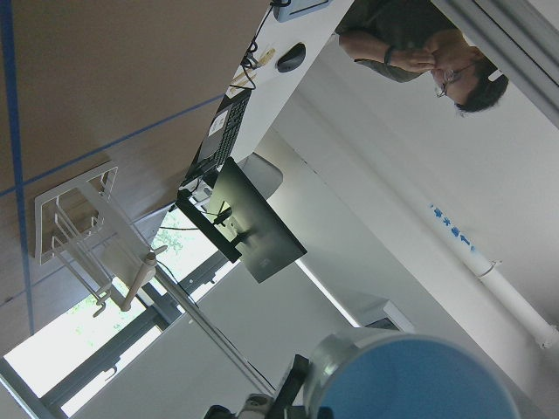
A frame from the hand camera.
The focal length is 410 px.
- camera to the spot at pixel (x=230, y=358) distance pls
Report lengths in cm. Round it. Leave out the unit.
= 133
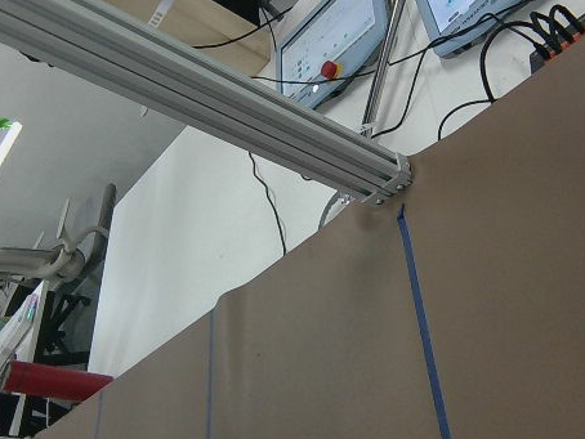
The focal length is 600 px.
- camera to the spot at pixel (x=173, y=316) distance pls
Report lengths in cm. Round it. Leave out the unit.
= 128
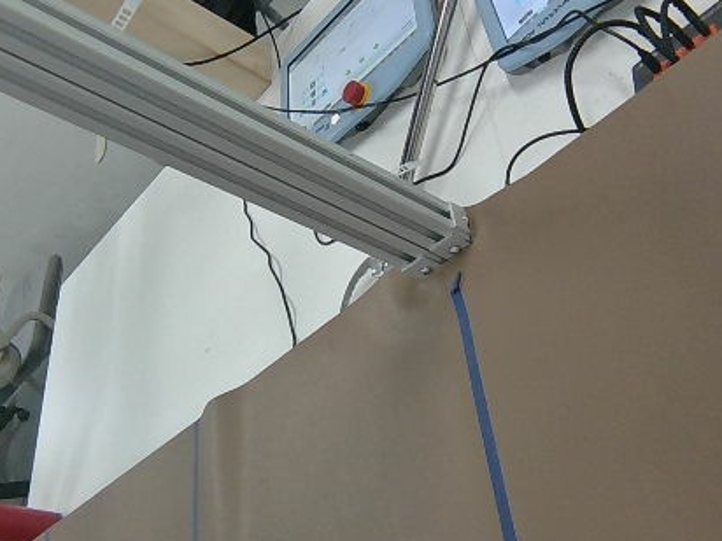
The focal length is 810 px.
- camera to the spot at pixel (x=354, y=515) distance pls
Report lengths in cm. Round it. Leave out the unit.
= 65
